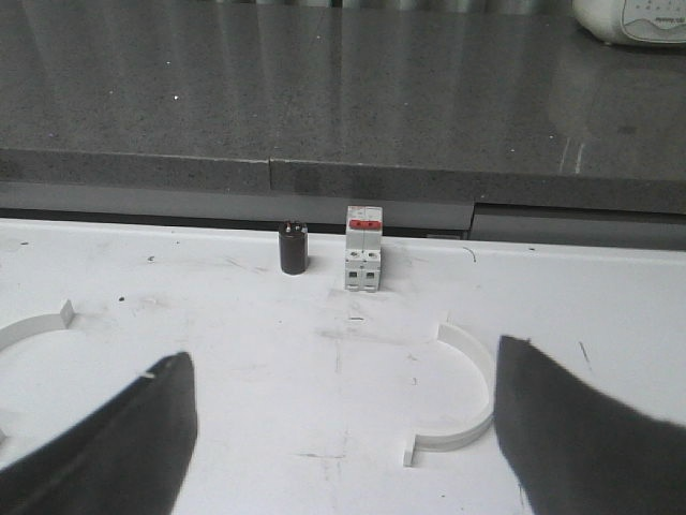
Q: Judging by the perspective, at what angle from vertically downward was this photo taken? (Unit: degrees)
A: 50
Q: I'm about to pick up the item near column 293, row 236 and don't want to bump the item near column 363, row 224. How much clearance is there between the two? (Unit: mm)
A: 42
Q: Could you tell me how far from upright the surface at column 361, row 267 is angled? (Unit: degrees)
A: 2
